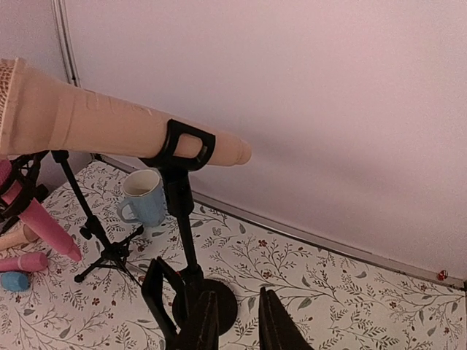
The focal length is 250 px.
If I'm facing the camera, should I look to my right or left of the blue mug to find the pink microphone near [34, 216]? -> Right.
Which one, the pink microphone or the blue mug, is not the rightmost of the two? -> The pink microphone.
